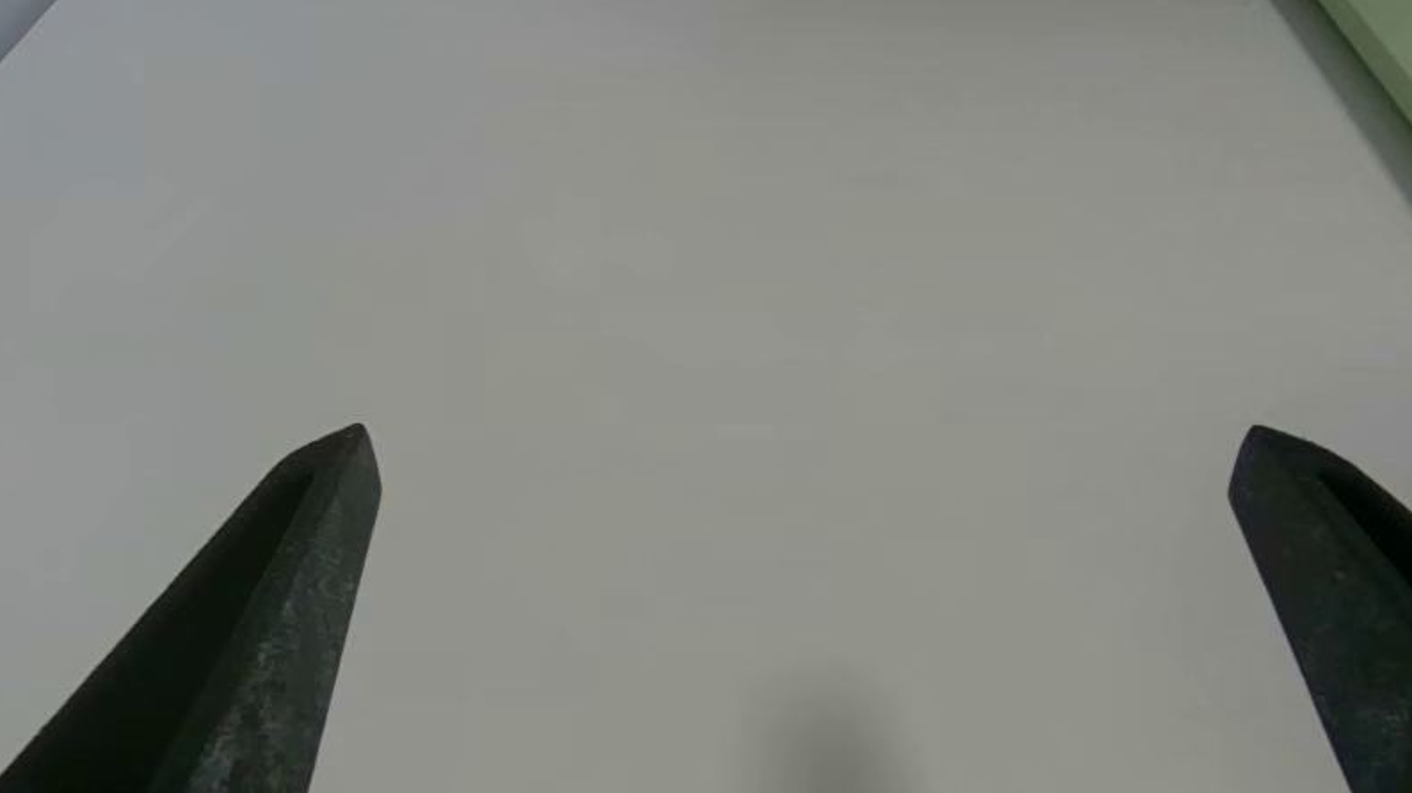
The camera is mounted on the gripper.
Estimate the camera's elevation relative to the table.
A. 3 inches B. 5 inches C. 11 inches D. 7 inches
D.

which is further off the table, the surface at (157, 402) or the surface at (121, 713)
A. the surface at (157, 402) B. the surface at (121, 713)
B.

